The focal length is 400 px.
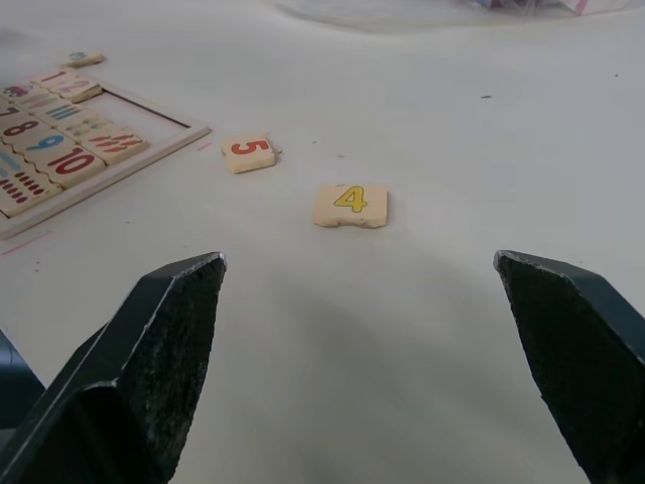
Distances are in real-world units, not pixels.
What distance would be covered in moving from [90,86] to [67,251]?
190mm

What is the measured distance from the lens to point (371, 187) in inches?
7.95

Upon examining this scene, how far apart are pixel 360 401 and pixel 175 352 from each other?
2.85 inches

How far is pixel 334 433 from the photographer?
4.61 inches

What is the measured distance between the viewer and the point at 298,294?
0.521 ft

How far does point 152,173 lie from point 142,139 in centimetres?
3.3

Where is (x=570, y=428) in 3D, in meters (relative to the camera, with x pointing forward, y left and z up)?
(0.072, -0.046, -0.035)

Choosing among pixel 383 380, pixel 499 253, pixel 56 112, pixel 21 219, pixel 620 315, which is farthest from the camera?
pixel 56 112

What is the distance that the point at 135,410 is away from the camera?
0.058 m

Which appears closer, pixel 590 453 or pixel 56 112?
pixel 590 453

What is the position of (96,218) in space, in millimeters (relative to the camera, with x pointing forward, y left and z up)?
(203, 116, 11)

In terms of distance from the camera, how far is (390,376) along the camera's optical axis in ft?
0.423

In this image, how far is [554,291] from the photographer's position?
7.7 centimetres

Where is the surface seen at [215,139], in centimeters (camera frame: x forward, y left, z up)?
(25.4, 6.8, 6.4)

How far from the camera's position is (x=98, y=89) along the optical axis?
311mm

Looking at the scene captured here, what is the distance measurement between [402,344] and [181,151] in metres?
0.183

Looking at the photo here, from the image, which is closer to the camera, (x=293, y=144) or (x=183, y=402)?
(x=183, y=402)

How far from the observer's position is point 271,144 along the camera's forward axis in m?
0.246

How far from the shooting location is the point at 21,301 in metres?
0.164

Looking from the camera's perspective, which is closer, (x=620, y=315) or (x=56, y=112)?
(x=620, y=315)

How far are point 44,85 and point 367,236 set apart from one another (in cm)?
30.9

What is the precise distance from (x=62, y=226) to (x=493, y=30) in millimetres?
389

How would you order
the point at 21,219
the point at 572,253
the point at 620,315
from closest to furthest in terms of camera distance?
the point at 620,315 → the point at 572,253 → the point at 21,219
